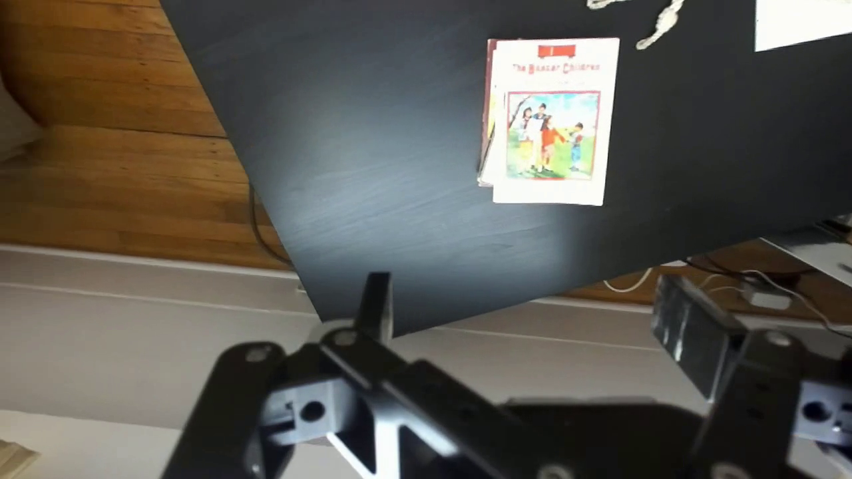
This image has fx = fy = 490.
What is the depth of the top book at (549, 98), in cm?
59.3
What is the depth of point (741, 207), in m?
0.651
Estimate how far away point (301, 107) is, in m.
0.644
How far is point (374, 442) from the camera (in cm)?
10.0
